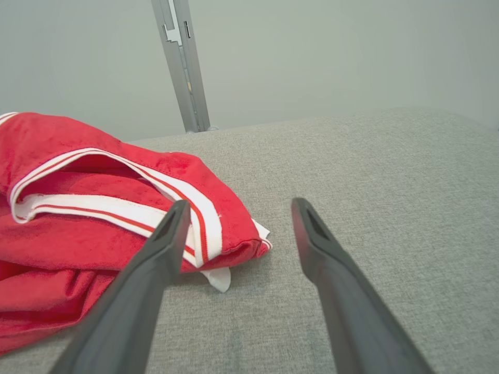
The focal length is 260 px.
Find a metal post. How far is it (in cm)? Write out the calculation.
Location: (182, 68)
Edge pixels: (168, 67), (198, 62)
Size in the image = √((198 - 168)² + (67 - 62)²) = 30 px
True size ≈ 7.6 cm
Distance = focal length × true size / size in the image = 260 × 7.6 / 30 = 65.9 cm
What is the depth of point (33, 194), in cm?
19.0
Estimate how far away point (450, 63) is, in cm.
65.5
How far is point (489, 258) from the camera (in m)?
0.174
